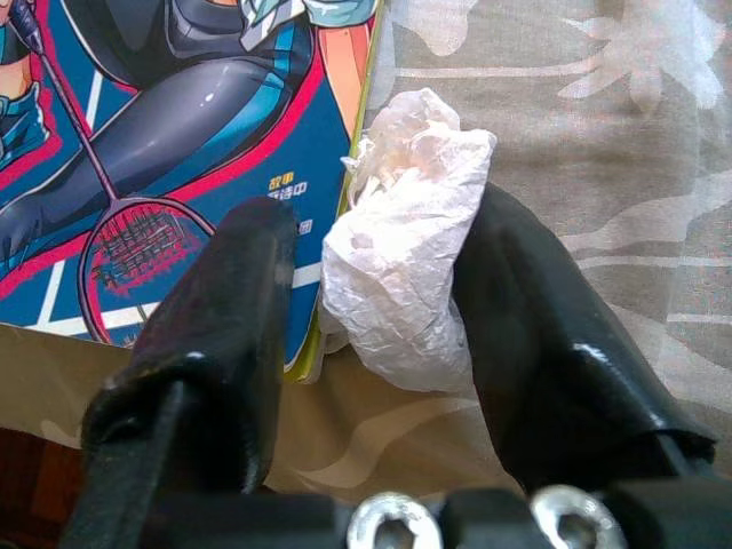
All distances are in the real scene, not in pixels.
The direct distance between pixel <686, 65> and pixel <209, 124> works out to 120 mm.
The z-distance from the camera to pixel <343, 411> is 126 mm.
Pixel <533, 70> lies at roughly 116 mm from the camera.
